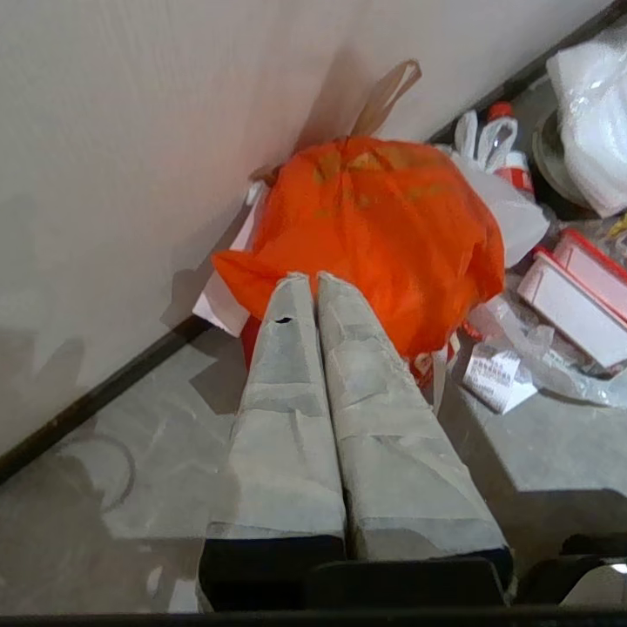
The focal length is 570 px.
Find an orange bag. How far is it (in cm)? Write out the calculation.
Pixel: (376, 216)
Edge pixels: (296, 154), (468, 311)
Span in pixels = sqrt((468 - 296)**2 + (311 - 154)**2) = 233 px
Real span ~ 19.7 cm
Distance from the camera = focal length * real span / span in pixels = 570 * 19.7 / 233 = 48.2 cm
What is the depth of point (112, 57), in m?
0.311
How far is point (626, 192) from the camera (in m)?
0.654
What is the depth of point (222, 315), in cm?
51.4
